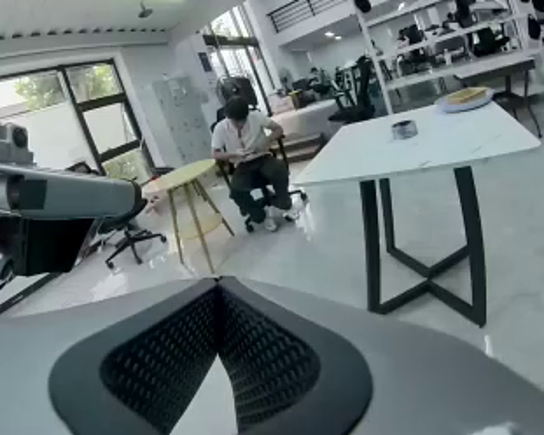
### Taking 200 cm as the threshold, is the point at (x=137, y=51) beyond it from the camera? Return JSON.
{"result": true}

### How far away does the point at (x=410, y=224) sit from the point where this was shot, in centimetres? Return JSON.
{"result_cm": 169.8}

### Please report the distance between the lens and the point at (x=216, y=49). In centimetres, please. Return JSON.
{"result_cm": 495.2}

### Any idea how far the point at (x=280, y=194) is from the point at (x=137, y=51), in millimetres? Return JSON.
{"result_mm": 3629}

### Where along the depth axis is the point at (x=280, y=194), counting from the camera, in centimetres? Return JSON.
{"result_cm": 223.3}

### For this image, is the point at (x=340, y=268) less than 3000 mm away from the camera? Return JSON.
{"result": true}

